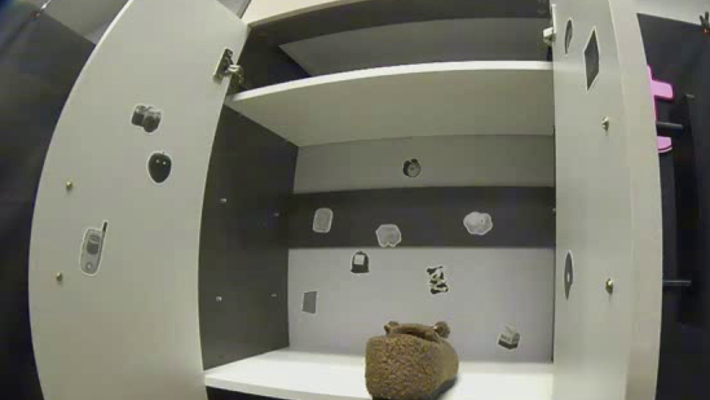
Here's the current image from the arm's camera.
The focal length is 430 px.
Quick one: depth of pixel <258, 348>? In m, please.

about 0.691 m

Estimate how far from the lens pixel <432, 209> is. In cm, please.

about 75.1 cm

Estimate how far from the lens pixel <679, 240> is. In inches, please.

about 25.8 in

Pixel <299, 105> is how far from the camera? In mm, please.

about 645 mm

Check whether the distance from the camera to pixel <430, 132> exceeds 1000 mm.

nope

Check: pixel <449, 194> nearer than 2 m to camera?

yep

